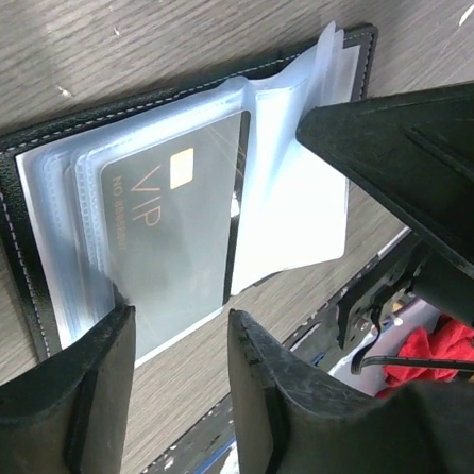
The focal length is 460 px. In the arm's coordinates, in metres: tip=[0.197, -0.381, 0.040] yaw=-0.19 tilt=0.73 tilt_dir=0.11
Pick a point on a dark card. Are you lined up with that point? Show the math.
Dark card: pixel (171, 227)
Spot straight below the gripper: (153, 292)
Error right in the picture ~ 0.007 m
Error up in the picture ~ 0.024 m
Picture right, in the arm's axes = (cos(yaw), sin(yaw)) = (cos(-0.19), sin(-0.19)) = (0.982, -0.189)
Picture up, in the arm's axes = (-sin(yaw), cos(yaw)) = (0.189, 0.982)
Move = error right * picture right + error up * picture up = 0.007 * (0.982, -0.189) + 0.024 * (0.189, 0.982) = (0.011, 0.022) m
Goal = tip + move = (0.197, -0.381) + (0.011, 0.022) = (0.208, -0.359) m
Distance to move = sqrt(0.011**2 + 0.022**2) = 0.025 m
Lined up (within 0.02 m)? 0.025 >= 0.02, so no
